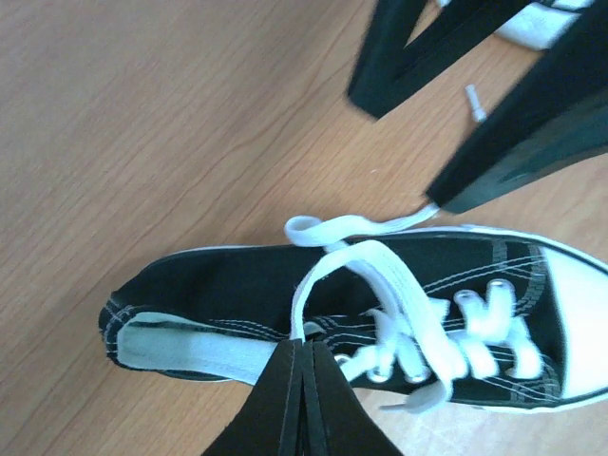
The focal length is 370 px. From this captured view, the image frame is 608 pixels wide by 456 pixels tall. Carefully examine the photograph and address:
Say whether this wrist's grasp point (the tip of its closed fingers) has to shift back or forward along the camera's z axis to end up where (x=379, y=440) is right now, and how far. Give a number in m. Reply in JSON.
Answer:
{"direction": "back", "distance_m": 0.043}

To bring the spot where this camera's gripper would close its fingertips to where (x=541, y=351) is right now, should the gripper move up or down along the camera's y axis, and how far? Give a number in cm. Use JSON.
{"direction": "down", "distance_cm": 1.9}

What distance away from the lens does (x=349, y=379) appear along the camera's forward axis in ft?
0.461

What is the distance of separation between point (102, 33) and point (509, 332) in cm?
28.2

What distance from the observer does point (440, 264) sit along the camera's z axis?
182 mm

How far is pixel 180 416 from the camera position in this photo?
0.619ft

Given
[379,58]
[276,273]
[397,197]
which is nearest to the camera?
[379,58]

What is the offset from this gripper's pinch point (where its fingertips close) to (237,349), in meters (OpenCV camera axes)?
(-0.027, 0.016, 0.062)

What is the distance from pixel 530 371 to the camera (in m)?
0.155

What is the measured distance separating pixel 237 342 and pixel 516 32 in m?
0.255

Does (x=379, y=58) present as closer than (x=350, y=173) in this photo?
Yes

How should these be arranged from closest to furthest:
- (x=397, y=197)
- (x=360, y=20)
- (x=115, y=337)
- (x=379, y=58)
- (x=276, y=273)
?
(x=379, y=58)
(x=115, y=337)
(x=276, y=273)
(x=397, y=197)
(x=360, y=20)

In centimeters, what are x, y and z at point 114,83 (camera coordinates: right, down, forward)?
(-11.3, -8.9, 22.4)

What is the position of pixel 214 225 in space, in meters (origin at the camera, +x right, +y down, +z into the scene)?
(-0.049, -0.002, 0.210)

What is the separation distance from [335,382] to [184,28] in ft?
0.790

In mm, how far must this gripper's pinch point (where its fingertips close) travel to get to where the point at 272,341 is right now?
73

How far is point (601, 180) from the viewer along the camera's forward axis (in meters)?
0.228

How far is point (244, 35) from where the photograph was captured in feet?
0.773

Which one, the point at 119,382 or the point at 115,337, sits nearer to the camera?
the point at 115,337

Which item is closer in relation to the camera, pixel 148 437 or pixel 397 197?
pixel 148 437

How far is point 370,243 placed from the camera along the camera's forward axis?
0.145 meters

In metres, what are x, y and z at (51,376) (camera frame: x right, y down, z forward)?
(-0.128, 0.076, 0.189)

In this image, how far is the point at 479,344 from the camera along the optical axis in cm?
15.5

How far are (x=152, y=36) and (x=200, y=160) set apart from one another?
0.293 ft

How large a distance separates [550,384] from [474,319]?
0.044m

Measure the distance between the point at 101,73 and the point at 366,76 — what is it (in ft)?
0.638

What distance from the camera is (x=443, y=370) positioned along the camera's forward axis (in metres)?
0.142
